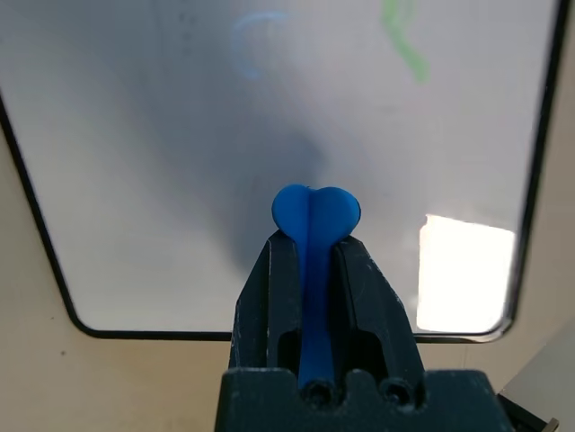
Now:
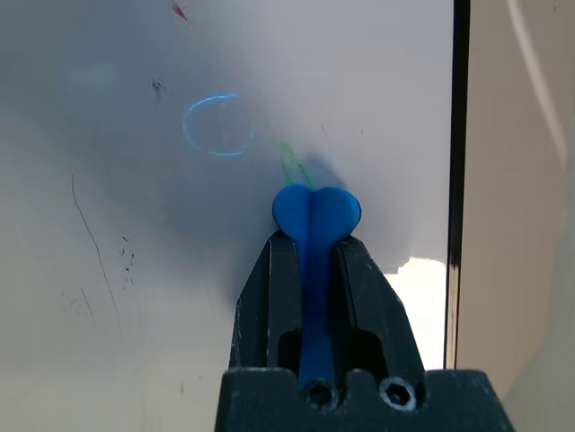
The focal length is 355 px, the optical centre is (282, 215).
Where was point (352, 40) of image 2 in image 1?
out of view
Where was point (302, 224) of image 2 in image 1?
moved
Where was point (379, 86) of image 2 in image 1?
out of view
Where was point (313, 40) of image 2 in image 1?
out of view
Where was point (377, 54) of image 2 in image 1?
out of view
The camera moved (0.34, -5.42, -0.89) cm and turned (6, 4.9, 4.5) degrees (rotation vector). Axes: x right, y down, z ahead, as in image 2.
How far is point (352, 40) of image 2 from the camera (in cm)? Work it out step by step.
Match in image 1: out of view, so can't triangulate
Depth by eye ≈ 12.8 cm
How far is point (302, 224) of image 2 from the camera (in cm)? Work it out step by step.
Match in image 1: it moved, so can't triangulate
Depth by eye ≈ 11.1 cm
